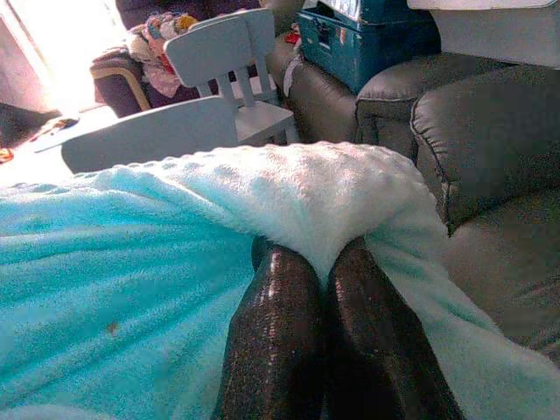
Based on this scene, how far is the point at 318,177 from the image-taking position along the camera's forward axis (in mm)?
92

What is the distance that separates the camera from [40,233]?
0.322 feet

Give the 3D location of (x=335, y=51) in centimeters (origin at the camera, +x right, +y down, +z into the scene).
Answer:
(16.5, -47.2, 108.1)

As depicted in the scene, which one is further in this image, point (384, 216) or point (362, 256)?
point (384, 216)

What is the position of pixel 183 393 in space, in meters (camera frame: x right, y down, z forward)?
(-0.022, 0.042, 0.080)

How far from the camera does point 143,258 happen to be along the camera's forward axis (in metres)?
0.10

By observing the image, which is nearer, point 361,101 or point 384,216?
point 384,216

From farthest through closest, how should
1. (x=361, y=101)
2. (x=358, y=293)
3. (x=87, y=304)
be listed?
(x=361, y=101) → (x=87, y=304) → (x=358, y=293)

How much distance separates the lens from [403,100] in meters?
0.76

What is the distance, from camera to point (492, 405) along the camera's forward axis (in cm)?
8.3

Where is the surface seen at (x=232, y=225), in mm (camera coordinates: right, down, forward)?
(-13, 5, 92)

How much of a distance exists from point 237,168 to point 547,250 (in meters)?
0.57

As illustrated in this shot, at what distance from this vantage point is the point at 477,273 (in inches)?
22.12

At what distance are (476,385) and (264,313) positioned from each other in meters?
0.06

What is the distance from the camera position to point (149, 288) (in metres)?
0.09

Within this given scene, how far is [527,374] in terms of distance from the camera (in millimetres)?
85

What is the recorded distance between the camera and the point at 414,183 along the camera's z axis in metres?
0.13

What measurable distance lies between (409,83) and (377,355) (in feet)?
2.67

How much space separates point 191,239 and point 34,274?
0.04 m

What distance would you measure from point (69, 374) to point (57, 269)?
0.03 meters

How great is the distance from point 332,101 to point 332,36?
188mm

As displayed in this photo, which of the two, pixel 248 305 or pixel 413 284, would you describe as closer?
pixel 248 305

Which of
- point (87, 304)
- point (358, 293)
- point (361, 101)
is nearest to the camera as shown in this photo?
point (358, 293)
